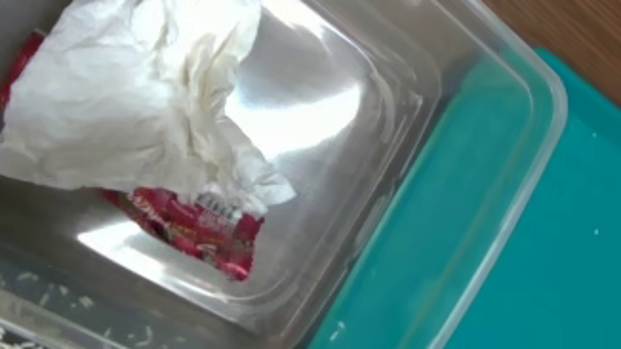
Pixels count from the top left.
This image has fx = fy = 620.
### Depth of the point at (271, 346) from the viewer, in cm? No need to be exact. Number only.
34

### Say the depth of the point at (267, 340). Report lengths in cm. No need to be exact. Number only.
34

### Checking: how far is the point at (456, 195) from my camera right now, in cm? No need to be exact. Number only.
32

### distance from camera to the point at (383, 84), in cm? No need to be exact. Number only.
34

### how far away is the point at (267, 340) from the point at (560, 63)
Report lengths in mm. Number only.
238

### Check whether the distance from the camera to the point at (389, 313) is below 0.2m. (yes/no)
no

